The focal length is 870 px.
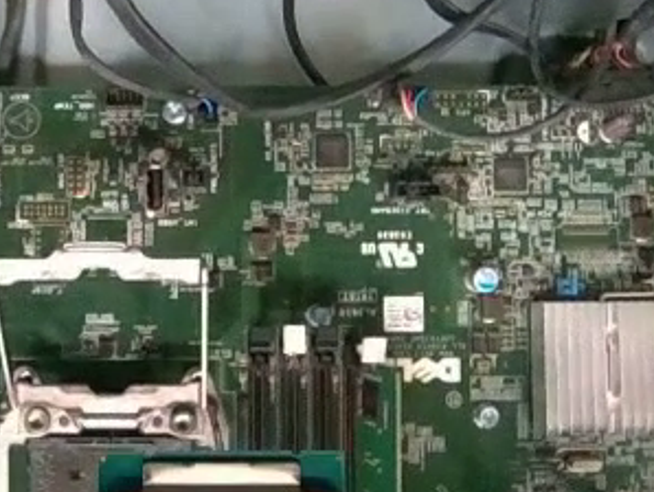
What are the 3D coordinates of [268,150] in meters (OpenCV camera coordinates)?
(-0.019, -0.031, 0.286)

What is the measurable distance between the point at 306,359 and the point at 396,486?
48mm

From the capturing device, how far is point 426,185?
28.5cm

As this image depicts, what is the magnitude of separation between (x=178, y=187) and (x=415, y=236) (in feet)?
0.258

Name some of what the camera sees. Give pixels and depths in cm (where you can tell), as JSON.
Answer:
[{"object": "silvery cpu cover", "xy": [108, 269]}, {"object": "finned heatsink", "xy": [606, 367], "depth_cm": 29.1}]

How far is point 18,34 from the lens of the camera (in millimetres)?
287

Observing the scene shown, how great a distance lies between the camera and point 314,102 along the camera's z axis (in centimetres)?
28.0

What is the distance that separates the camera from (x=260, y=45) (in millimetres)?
299

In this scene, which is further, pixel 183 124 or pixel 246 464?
pixel 183 124

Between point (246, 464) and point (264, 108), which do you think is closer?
point (246, 464)

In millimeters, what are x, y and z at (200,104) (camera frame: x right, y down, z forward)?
(-39, -44, 268)

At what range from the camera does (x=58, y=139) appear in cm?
27.5

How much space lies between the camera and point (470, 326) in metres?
0.295

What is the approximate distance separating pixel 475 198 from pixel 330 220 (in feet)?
0.157

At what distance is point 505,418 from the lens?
0.969ft

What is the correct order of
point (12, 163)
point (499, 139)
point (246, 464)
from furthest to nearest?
point (499, 139), point (12, 163), point (246, 464)

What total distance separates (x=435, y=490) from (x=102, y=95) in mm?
167

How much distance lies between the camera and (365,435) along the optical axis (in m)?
0.273
